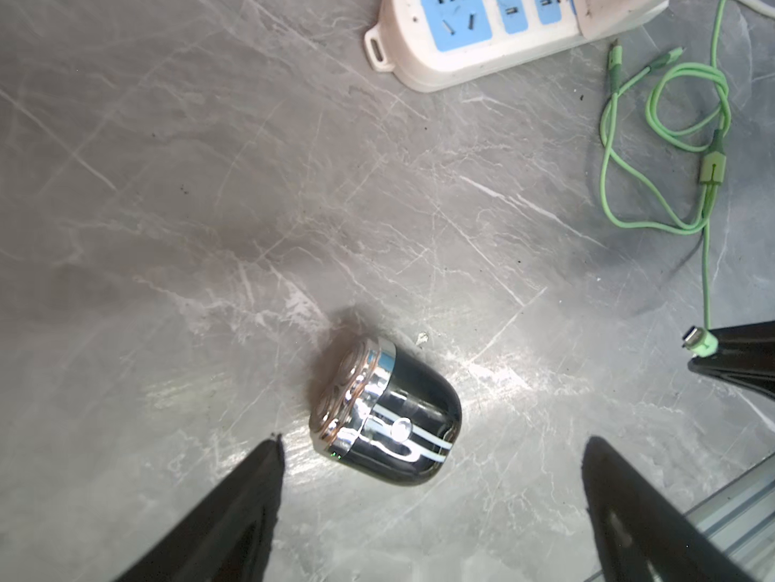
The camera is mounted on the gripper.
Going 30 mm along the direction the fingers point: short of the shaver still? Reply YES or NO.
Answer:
YES
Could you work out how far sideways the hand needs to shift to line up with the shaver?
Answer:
Left by 22 mm
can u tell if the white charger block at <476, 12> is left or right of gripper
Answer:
Right
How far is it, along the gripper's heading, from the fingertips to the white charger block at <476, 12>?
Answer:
Approximately 151 mm
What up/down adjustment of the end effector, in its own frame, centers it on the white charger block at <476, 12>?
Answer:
Up by 108 mm
